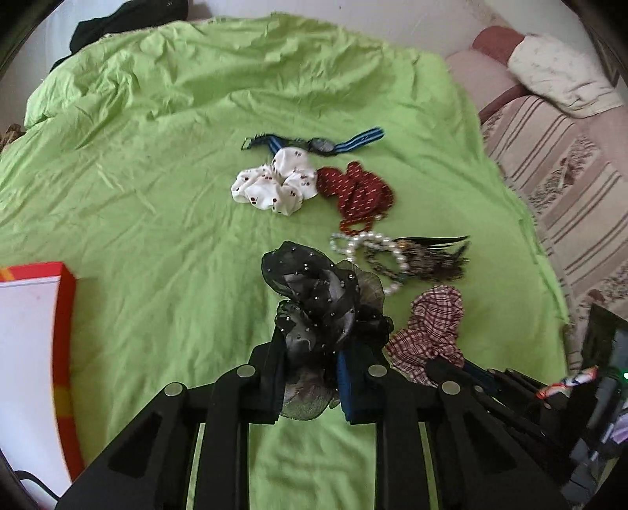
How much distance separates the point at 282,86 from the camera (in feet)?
1.082

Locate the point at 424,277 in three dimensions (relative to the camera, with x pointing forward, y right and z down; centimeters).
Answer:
(24.5, 12.3, 1.7)

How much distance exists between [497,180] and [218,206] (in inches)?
22.28

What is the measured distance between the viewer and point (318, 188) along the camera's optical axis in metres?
0.277

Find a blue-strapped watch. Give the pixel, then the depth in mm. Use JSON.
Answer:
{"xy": [322, 145], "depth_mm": 338}

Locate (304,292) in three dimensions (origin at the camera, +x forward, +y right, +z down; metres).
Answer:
(0.102, -0.004, 0.013)

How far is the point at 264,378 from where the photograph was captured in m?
0.074

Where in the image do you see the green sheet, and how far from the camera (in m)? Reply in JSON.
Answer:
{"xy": [157, 196], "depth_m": 0.219}

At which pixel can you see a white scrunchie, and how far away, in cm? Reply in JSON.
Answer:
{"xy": [275, 184], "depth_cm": 21.2}

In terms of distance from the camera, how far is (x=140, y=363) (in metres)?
0.139

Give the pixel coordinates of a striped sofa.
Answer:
(569, 177)

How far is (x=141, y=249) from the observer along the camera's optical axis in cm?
18.6

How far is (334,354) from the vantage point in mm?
89

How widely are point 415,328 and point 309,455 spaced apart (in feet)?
0.409

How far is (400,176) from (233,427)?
1.236ft

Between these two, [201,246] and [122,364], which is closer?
[122,364]

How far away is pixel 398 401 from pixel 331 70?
46.7 cm

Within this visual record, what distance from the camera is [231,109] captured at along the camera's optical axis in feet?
1.012

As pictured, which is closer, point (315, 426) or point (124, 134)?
point (315, 426)

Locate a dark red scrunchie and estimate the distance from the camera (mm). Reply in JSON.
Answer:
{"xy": [357, 192], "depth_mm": 264}

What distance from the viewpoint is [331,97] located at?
348 mm

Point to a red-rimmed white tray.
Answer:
[28,353]

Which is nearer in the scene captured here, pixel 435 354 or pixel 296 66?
pixel 435 354
